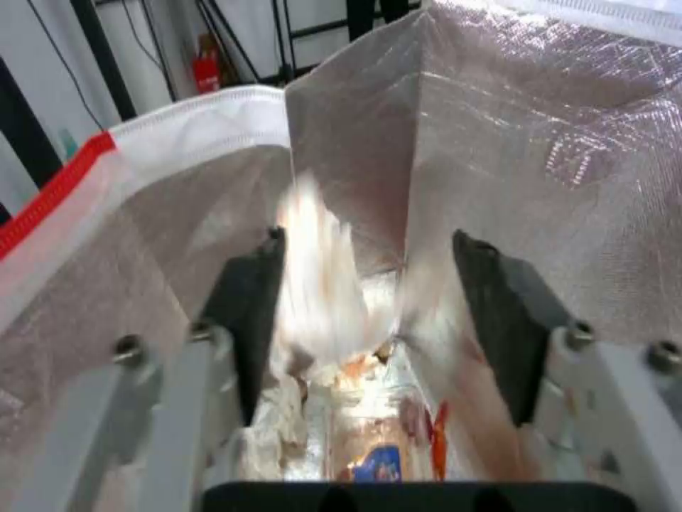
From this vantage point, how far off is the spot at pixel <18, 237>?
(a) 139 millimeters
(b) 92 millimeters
(a) 139 millimeters
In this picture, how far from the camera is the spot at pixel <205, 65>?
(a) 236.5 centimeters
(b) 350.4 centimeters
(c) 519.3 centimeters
(a) 236.5 centimeters
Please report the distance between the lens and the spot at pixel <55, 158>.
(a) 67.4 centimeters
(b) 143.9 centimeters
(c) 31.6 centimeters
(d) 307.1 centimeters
(a) 67.4 centimeters
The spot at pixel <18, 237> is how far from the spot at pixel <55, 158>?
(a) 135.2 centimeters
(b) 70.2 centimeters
(b) 70.2 centimeters
